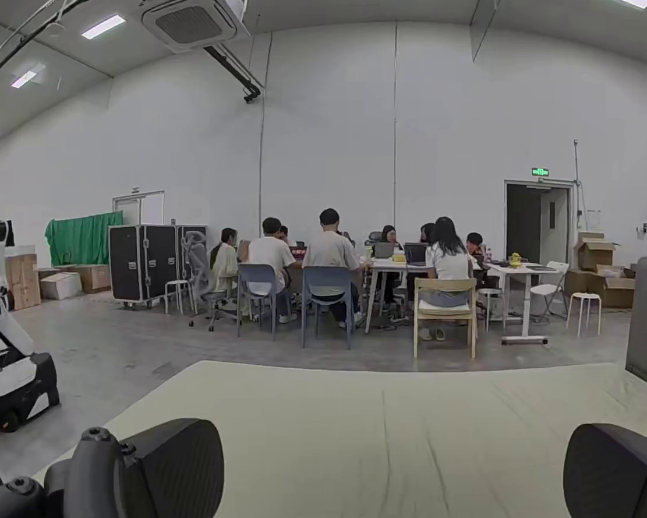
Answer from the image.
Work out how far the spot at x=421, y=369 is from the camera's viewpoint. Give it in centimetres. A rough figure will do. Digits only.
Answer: 248
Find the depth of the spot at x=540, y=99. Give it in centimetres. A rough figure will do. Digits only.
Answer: 512
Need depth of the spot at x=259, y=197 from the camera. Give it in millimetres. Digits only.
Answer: 6452
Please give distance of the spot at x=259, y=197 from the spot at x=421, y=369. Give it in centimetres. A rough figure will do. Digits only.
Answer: 494
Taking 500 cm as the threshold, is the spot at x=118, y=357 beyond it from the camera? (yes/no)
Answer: no
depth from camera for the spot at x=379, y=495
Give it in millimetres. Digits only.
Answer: 620
